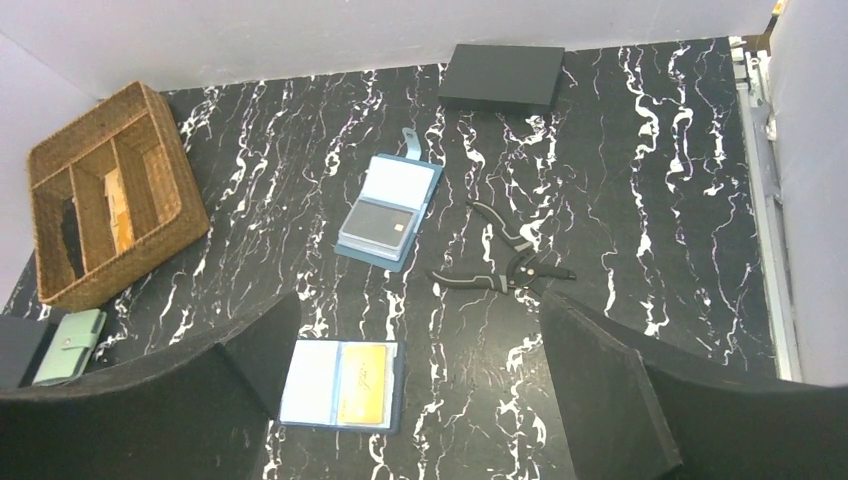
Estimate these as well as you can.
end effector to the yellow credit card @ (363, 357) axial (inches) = 5.8
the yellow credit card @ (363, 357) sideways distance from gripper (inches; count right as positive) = -2.7
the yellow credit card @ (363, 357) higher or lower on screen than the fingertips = lower
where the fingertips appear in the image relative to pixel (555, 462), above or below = above
